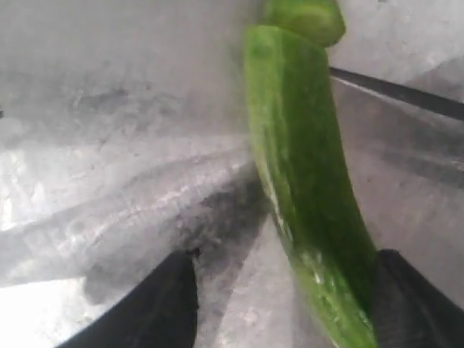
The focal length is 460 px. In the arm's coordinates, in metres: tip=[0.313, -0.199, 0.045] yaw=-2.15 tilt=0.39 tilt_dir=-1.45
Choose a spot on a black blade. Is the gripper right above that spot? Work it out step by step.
Black blade: pixel (448, 109)
Where the gripper would land: (260, 254)
Gap right in the picture ≈ 0.065 m
Gap up in the picture ≈ 0.045 m
Picture right, in the arm's axes = (cos(yaw), sin(yaw)) = (cos(-2.15), sin(-2.15)) = (-0.547, -0.837)
Picture up, in the arm's axes = (-sin(yaw), cos(yaw)) = (0.837, -0.547)
Move = gap right × picture right + gap up × picture up = 0.065 × (-0.547, -0.837) + 0.045 × (0.837, -0.547) = (0.002, -0.079) m
Target = tip + move = (0.313, -0.199) + (0.002, -0.079) = (0.315, -0.278) m
Distance to move = √(0.002² + (-0.079)²) = 0.079 m
Lined up (within 0.02 m)? 0.079 ≥ 0.02, so no
